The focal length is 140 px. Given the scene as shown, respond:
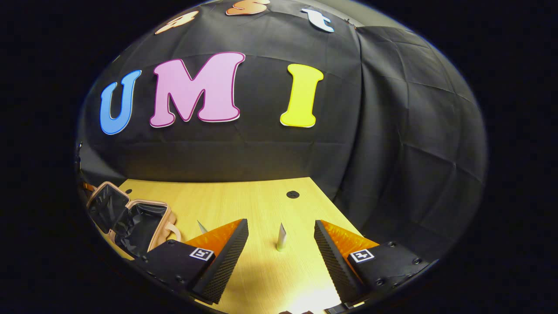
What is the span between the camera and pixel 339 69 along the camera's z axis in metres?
0.474

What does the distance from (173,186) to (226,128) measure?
41.8 cm

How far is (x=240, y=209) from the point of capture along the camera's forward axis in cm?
45.2

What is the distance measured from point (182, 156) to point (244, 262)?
19.32 inches

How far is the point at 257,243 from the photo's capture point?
12.53 inches

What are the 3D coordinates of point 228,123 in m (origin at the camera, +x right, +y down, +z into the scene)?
(-0.183, -0.151, 0.458)

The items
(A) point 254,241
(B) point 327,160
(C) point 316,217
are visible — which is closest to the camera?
(A) point 254,241

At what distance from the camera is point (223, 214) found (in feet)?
1.364

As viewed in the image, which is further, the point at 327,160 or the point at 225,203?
the point at 327,160

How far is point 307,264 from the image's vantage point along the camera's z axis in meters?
0.250

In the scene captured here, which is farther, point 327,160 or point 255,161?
point 327,160

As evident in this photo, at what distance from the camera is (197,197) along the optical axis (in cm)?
48.3

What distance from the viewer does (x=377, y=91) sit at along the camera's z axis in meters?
0.514

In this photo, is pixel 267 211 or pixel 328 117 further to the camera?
pixel 328 117

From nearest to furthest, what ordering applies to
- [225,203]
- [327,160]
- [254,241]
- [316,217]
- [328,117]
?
[254,241] → [316,217] → [225,203] → [328,117] → [327,160]

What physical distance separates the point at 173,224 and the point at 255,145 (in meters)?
0.457

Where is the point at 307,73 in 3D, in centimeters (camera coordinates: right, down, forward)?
(10.9, -39.7, 44.7)

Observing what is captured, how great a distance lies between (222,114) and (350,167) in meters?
0.692

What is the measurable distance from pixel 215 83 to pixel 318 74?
1.328 feet

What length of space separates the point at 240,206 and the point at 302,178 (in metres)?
0.355

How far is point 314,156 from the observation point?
0.649 m

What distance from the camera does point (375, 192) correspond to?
594 millimetres

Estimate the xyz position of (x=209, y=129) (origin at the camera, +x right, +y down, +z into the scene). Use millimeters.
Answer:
(-254, -128, 446)
